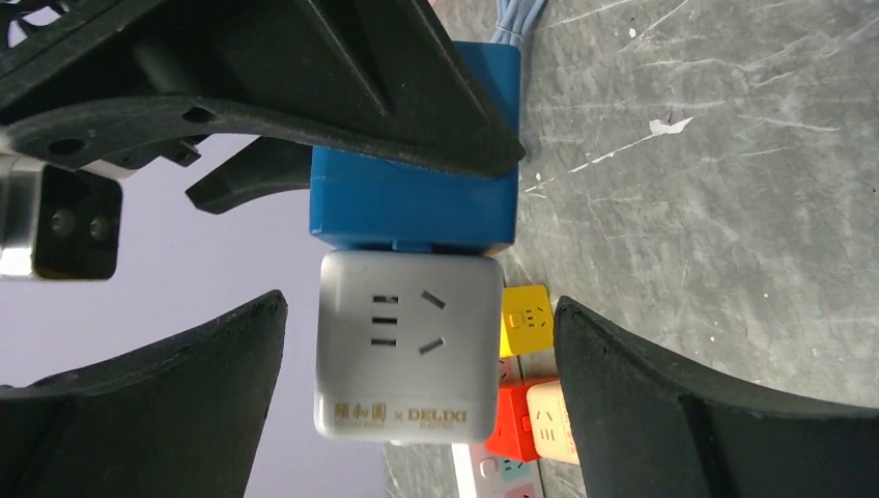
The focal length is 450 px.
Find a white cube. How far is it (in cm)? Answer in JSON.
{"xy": [409, 348], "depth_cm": 13.3}
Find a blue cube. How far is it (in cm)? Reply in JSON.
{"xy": [415, 192], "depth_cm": 12.5}
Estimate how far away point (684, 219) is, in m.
0.311
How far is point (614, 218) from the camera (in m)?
0.361
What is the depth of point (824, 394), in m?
0.244
